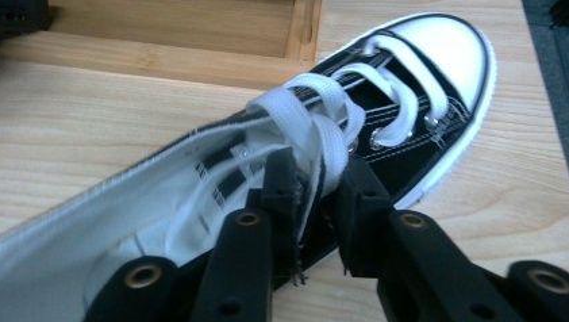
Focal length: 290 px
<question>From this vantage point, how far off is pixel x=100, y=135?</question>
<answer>7.1 inches</answer>
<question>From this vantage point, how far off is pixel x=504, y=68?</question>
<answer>8.1 inches</answer>
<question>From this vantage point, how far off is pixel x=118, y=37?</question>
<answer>8.2 inches</answer>
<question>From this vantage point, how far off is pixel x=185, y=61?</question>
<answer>7.7 inches</answer>
